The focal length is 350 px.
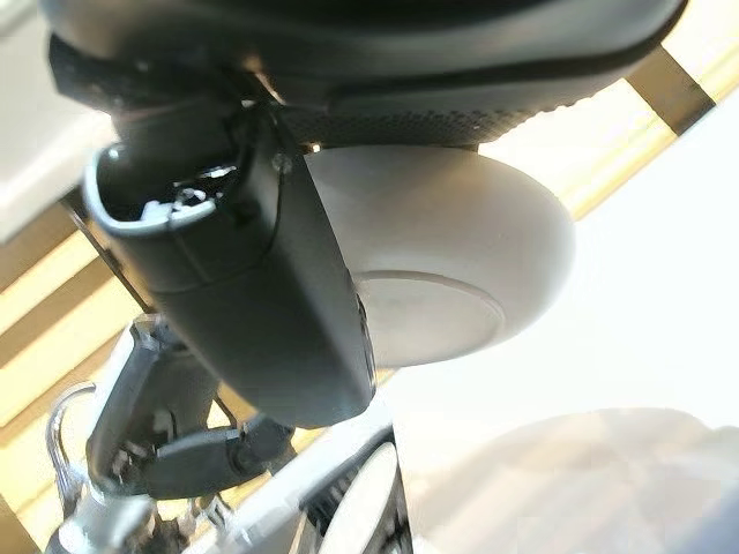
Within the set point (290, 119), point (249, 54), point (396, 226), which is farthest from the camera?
point (396, 226)

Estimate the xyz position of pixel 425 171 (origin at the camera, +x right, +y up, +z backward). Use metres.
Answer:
(0.016, 0.034, -0.101)

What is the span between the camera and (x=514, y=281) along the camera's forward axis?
0.115 m

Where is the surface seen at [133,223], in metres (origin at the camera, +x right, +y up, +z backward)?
(-0.035, 0.010, -0.052)

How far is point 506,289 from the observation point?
0.380ft

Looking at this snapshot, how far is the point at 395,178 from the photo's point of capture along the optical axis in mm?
101

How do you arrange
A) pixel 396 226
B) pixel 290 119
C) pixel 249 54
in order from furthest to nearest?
pixel 396 226 > pixel 290 119 > pixel 249 54

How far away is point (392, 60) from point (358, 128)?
0.035 metres

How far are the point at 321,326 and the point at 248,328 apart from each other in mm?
14

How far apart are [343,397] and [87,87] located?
0.246 ft

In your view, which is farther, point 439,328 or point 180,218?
point 439,328

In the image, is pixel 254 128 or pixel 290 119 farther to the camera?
pixel 290 119

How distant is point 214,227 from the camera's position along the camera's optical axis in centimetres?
5.2

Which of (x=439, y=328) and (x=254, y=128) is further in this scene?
(x=439, y=328)

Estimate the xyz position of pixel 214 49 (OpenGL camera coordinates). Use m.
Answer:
(-0.021, 0.032, -0.047)

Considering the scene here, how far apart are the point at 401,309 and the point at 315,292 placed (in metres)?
0.059

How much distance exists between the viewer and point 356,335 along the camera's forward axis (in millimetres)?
86

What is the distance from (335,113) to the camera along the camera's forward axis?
0.194 ft

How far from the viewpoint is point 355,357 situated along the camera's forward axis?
0.278ft

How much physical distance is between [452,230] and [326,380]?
0.056 metres

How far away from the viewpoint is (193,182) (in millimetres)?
53

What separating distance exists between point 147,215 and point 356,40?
0.039 m

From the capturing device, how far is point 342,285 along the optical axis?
78 mm
